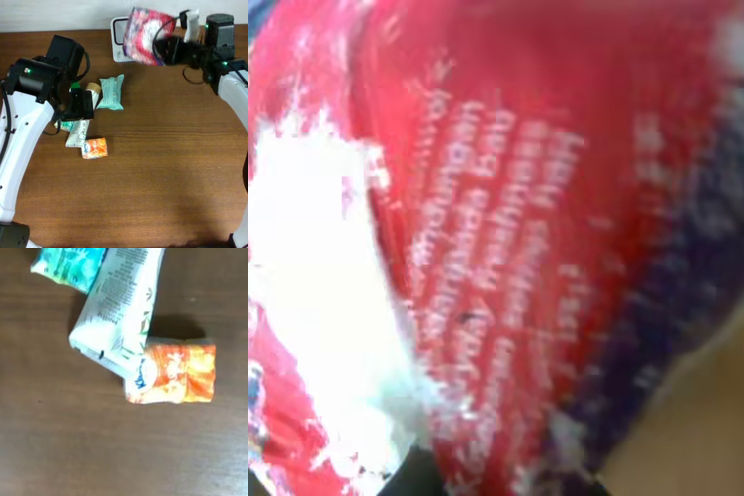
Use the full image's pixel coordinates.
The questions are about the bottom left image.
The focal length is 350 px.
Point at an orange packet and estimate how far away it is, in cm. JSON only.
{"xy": [174, 372], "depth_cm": 29.0}
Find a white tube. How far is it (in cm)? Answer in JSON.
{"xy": [134, 271], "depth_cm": 25.7}
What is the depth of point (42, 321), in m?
0.316
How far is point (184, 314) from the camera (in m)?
0.306
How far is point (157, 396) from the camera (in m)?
0.299
